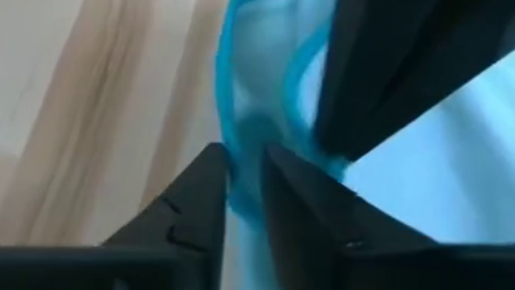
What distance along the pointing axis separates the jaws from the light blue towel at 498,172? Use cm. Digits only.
10

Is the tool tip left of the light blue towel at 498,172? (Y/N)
Y

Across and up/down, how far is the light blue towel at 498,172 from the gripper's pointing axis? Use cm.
right 14, down 7

